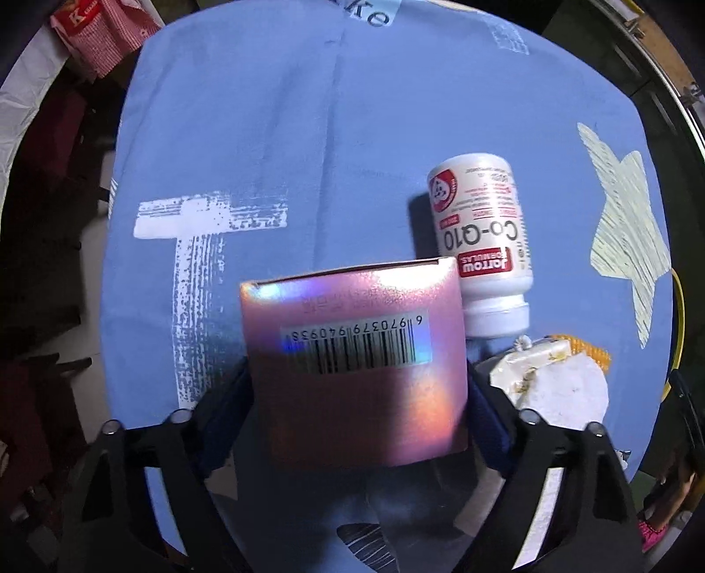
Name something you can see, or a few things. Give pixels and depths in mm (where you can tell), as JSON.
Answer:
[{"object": "blue tablecloth", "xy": [247, 146], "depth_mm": 148}, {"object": "shiny pink box", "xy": [357, 352], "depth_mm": 86}, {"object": "red bag", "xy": [102, 31]}]

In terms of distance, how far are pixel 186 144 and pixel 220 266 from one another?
3.95 inches

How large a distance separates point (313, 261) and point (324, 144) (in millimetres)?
74

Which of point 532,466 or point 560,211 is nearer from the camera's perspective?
point 532,466

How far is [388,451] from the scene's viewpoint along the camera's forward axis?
0.09 m

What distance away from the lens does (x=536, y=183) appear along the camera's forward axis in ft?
0.49

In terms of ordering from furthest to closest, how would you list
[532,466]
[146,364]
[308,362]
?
[146,364], [308,362], [532,466]

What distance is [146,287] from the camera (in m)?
0.14

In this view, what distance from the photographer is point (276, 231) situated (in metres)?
0.14

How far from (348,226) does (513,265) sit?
0.09 metres

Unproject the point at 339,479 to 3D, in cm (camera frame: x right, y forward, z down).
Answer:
(-0.6, 13.4, 11.1)

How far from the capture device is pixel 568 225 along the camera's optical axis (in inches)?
5.84

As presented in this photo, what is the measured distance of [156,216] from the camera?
145mm

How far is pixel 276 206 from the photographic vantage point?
0.15 metres

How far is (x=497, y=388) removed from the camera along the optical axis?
85 mm

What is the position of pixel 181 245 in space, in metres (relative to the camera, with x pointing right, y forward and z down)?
(-0.104, 0.144, -0.029)

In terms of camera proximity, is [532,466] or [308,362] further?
[308,362]

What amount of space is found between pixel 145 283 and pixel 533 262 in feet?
0.83
